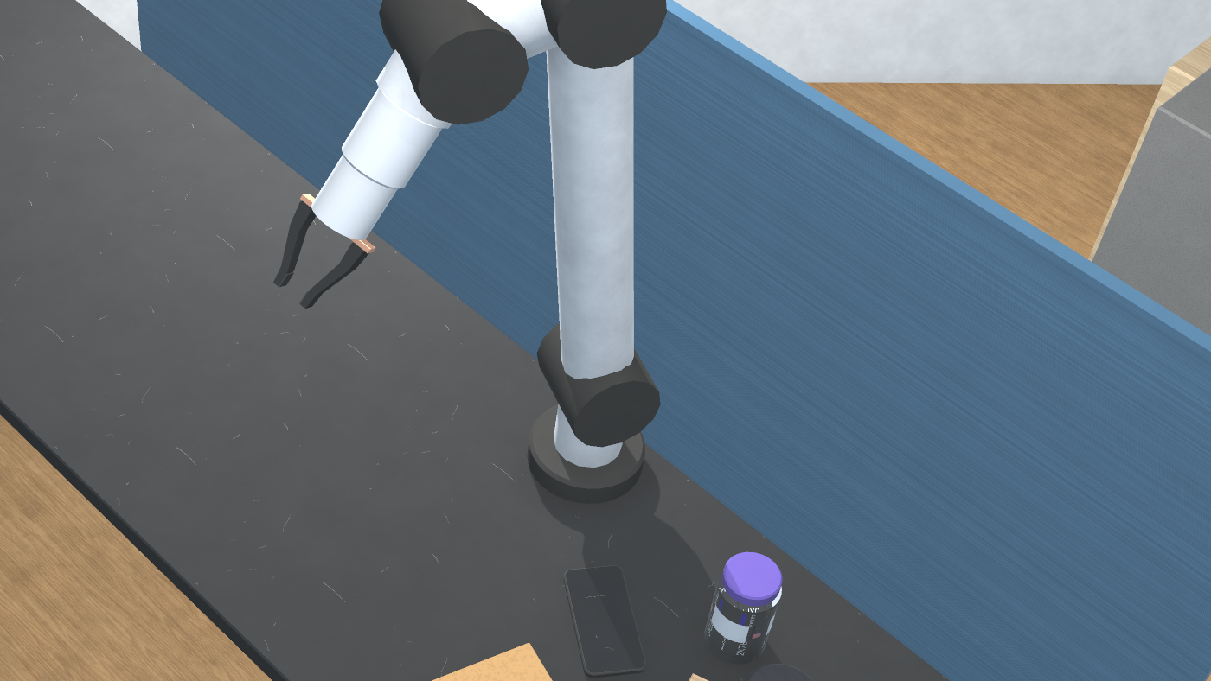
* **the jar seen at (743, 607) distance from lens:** 6.0 feet
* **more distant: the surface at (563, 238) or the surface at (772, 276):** the surface at (772, 276)
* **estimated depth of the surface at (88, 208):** 7.5 feet
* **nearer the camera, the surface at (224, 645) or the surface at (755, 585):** the surface at (755, 585)
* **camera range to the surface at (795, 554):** 7.6 feet
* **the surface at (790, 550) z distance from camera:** 7.6 feet
